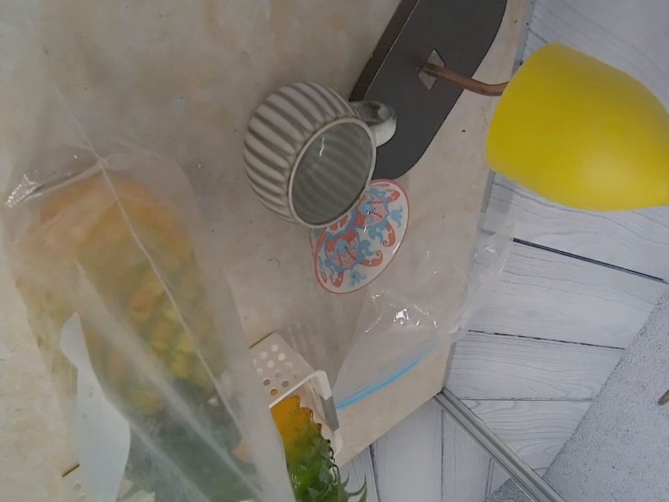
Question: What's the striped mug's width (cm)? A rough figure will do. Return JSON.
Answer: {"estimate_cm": 11}

